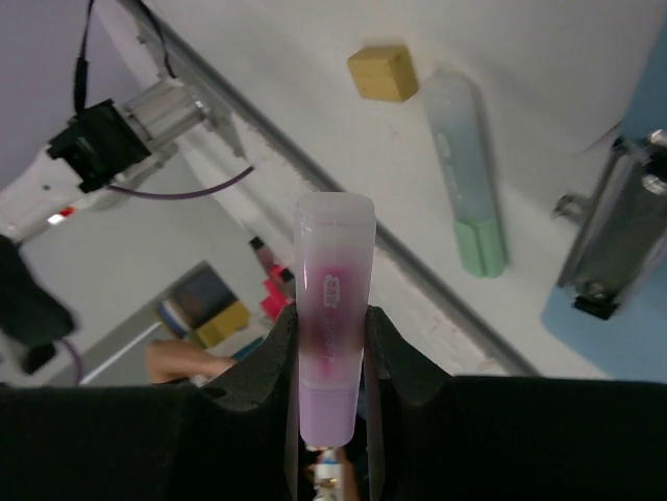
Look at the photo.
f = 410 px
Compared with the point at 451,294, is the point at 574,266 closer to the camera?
yep
